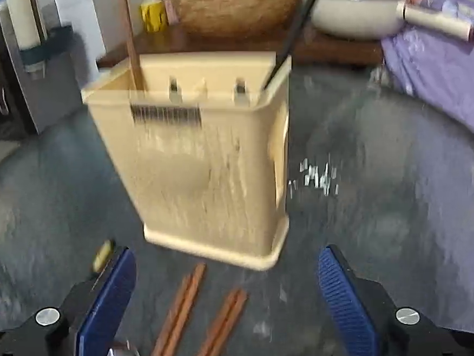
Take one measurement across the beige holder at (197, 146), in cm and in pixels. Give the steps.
Actual size ≈ 17.4 cm
Edge pixels: (184, 251), (187, 54)
Apparent size = √((187 − 184)² + (251 − 54)²) = 197 px
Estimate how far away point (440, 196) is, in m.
0.301
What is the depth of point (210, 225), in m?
0.267
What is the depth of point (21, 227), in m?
0.357
